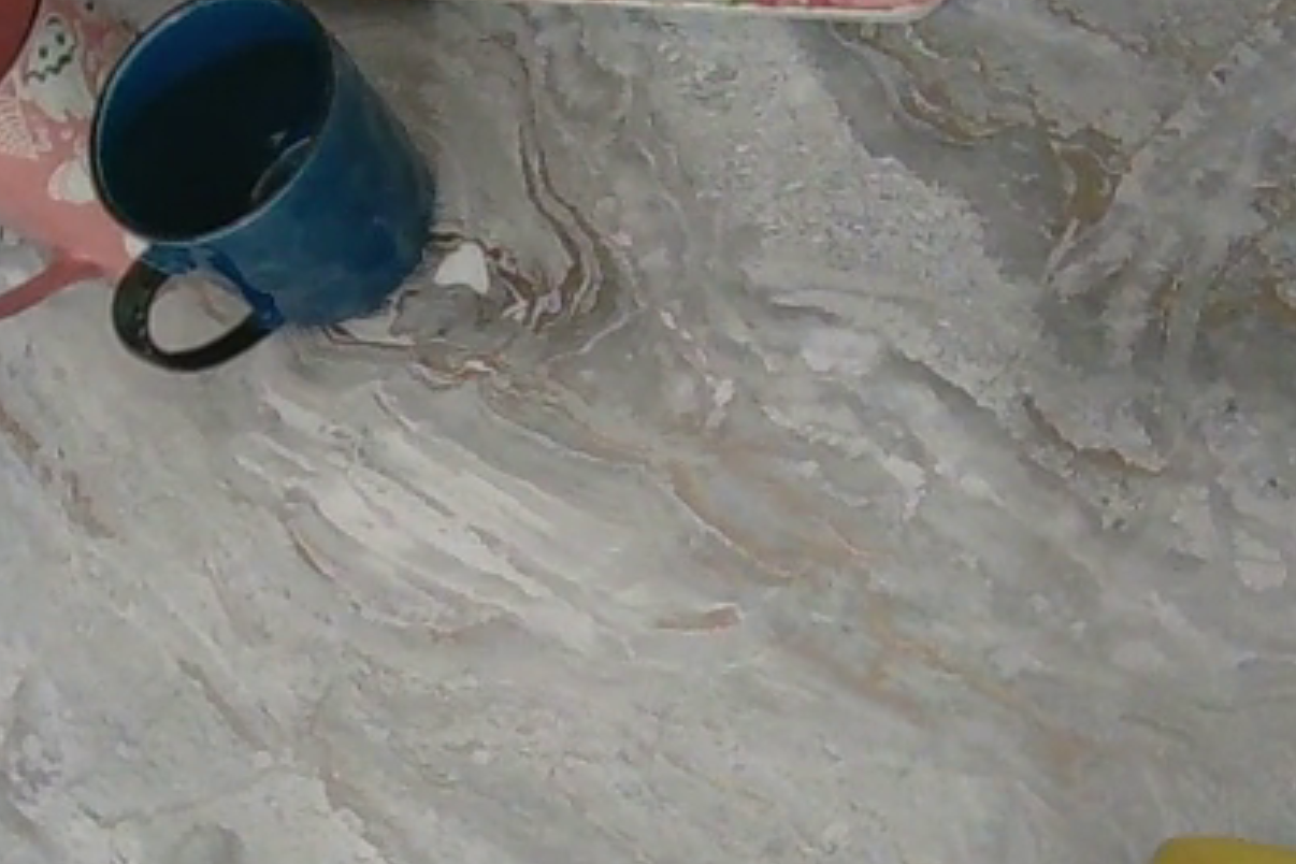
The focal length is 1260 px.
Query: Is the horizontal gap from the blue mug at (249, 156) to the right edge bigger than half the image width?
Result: yes
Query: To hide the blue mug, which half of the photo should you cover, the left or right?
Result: left
